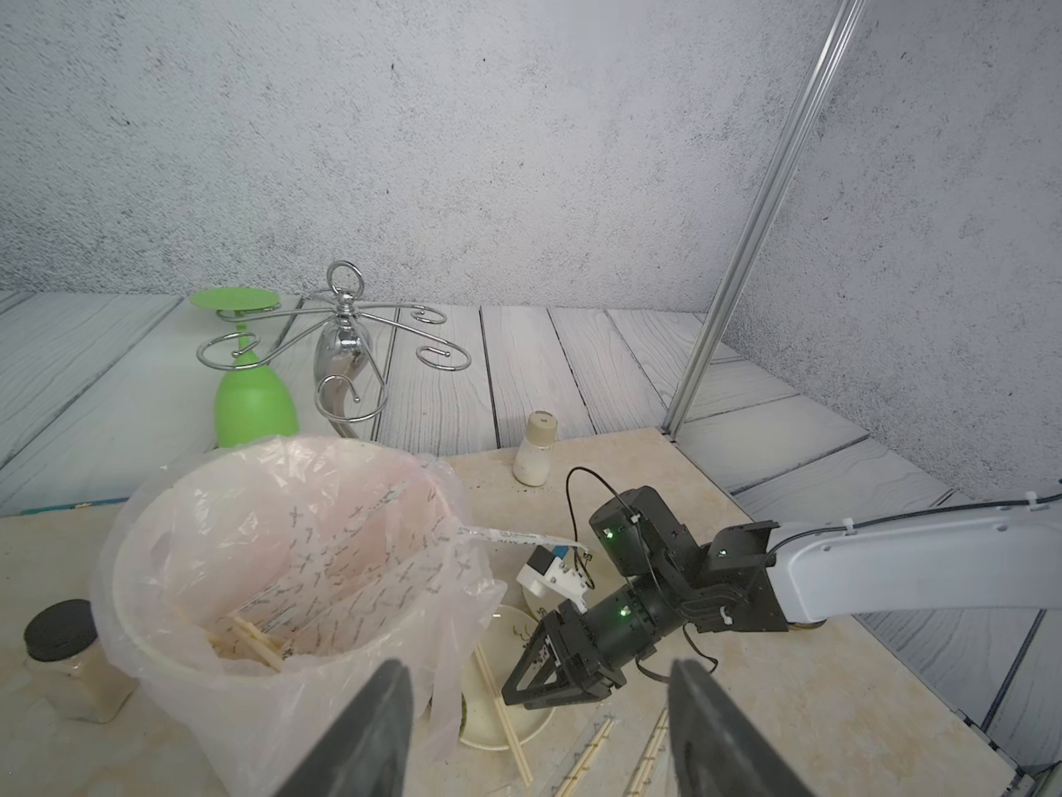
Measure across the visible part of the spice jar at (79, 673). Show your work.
Actual span ~ 10.5 cm
Edges: (42, 611), (108, 721)
Span in the image = sqrt((108 - 42)**2 + (721 - 611)**2) = 128 px
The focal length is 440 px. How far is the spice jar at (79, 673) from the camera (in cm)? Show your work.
Distance from the camera = focal length * actual span / span in the image = 440 * 10.5 / 128 = 36.1 cm
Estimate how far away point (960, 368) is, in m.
0.61
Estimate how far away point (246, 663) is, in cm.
22.8
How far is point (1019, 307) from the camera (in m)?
0.56
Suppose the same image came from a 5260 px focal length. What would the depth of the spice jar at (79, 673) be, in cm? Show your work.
Distance from the camera = focal length * actual span / span in the image = 5260 * 10.5 / 128 = 431.5 cm
